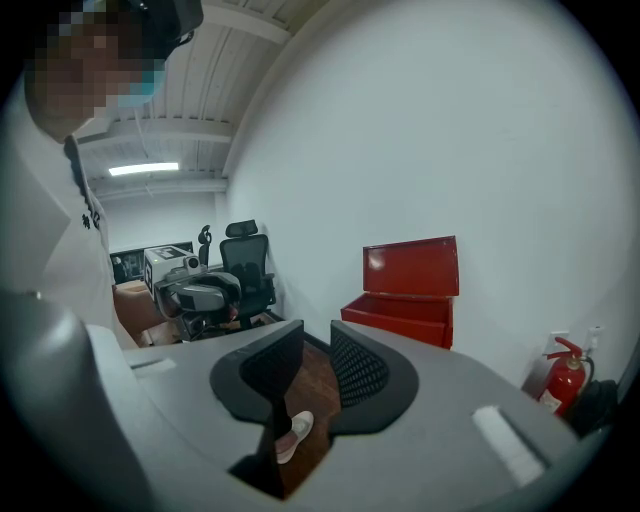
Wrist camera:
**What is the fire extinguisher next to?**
The fire extinguisher is next to the white wall, to the right of the red box.

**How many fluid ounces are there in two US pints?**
There are 32 US fluid ounces in two US pints.

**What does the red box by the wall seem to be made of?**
Painted metal

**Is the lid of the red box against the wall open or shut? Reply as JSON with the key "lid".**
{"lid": "open"}

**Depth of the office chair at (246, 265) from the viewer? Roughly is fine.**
150 centimeters.

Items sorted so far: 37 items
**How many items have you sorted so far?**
37 items

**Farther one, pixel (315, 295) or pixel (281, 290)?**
Pixel (281, 290).

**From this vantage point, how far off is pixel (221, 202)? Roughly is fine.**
396 centimeters.

